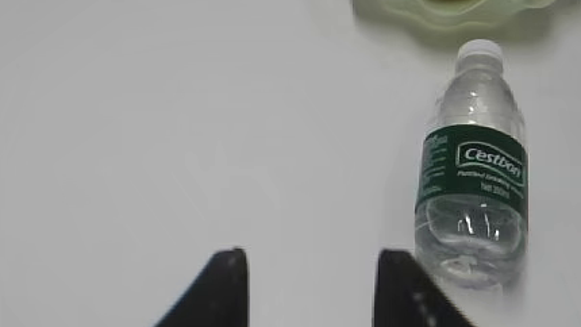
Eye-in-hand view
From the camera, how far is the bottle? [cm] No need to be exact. 35
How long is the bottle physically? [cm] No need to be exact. 16
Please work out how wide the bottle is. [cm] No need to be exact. 6
